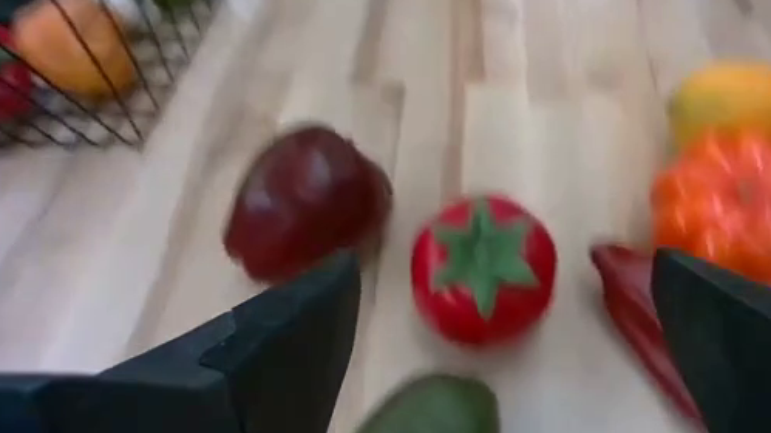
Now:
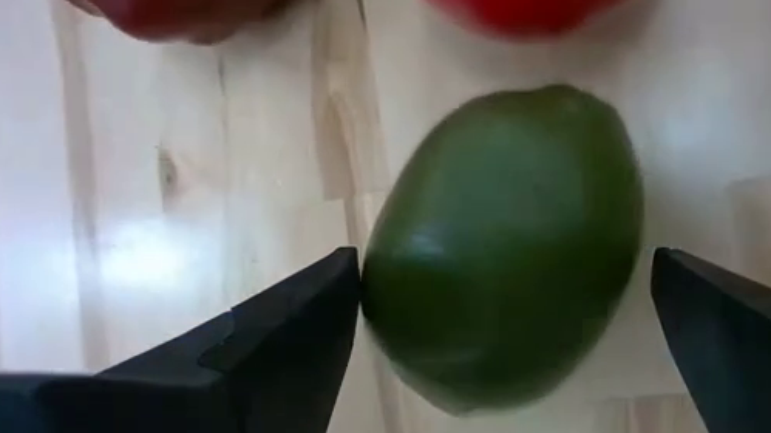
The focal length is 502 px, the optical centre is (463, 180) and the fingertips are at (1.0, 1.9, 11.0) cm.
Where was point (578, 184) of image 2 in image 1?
[470, 431]
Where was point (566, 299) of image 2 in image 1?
out of view
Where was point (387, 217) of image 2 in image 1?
out of view
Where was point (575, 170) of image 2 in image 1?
[472, 420]
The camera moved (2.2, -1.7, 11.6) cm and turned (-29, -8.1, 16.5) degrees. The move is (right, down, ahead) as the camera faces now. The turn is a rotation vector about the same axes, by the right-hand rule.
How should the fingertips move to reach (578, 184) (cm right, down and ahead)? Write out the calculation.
Match in image 1: (470, 431)
Lens distortion: small
Corrected for the turn = (470, 431) rotated by (29, 8.1, -16.5) degrees = (568, 142)
Parallax in y = 142 - 184 = -42 px
Pixels from centre = 142 - 180 = -38 px
Depth = (focal length * move down - pixels from centre * move ahead) / parallax = (502 * (-1.7) - (-38) * 11.6) / (-42) = (-853.4 - (-440.8)) / (-42) = -412.6 / (-42) = 9.8 cm
Right of the camera = (x - centre x) * depth / focal length = (578 - 463) * 9.8 / 502 = 2.2 cm
Down from the camera = (y - centre y) * depth / focal length = (184 - 180) * 9.8 / 502 = 0.1 cm
Offset = (right, down, depth) - fingertips = (2.2, 0.1, 9.8) - (1.0, 1.9, 11.0) = (1.2, -1.8, -1.2) cm
Is that point where the fingertips would close? no
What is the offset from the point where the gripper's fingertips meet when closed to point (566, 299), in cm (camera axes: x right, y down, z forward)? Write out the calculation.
Match in image 1: out of view, so can't triangulate
Depth by eye ≈ 9.2 cm
Right of the camera = (x - centre x) * depth / focal length = (566 - 463) * 9.2 / 502 = 1.9 cm
Down from the camera = (y - centre y) * depth / focal length = (299 - 180) * 9.2 / 502 = 2.2 cm
Offset = (right, down, depth) - fingertips = (1.9, 2.2, 9.2) - (1.0, 1.9, 11.0) = (0.9, 0.3, -1.8) cm
Is that point where the fingertips would close? yes
